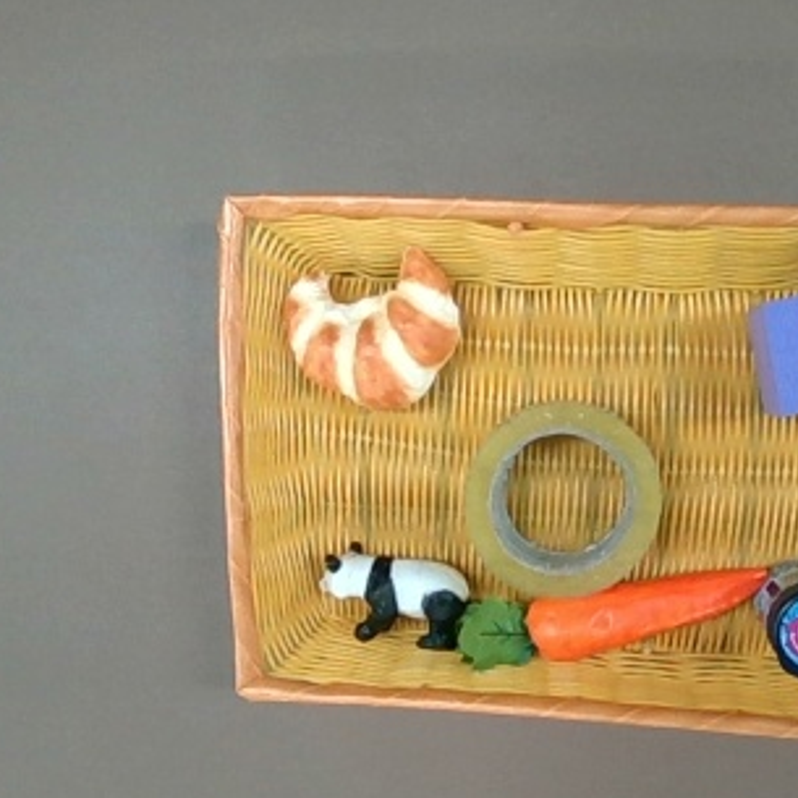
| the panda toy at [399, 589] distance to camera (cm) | 60.4 |
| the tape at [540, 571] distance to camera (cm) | 58.4 |
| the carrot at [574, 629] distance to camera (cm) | 59.1 |
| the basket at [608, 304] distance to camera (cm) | 59.9 |
